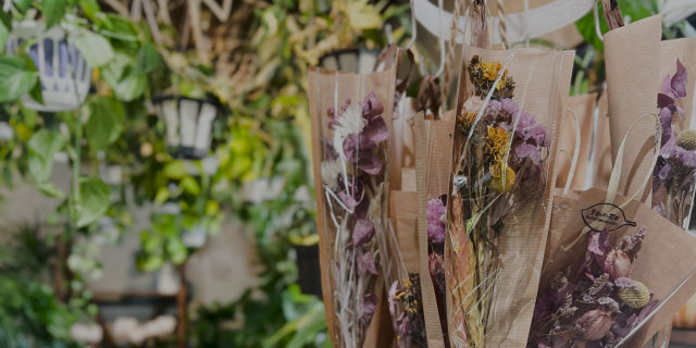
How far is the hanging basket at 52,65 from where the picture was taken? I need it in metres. About 1.479 metres.
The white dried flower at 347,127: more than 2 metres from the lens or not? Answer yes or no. No.
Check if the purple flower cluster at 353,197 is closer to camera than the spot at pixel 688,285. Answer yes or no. No.
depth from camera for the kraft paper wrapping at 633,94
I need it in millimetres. About 772 millimetres.
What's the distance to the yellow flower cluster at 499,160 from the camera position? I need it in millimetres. About 743 millimetres.
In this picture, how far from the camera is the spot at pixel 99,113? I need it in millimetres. About 1570 millimetres.
